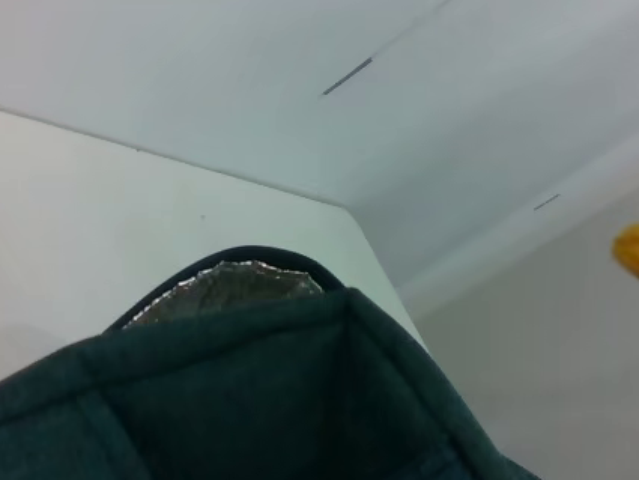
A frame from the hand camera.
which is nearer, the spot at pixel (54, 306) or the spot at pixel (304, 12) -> spot at pixel (54, 306)
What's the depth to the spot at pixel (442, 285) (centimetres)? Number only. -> 134.4
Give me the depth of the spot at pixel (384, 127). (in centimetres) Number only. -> 73.7
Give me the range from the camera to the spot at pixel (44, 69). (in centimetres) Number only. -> 45.3
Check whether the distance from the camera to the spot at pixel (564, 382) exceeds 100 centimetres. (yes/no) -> Yes
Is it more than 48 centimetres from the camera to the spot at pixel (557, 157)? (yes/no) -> Yes
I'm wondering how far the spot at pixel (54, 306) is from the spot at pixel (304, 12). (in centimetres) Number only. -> 22.2
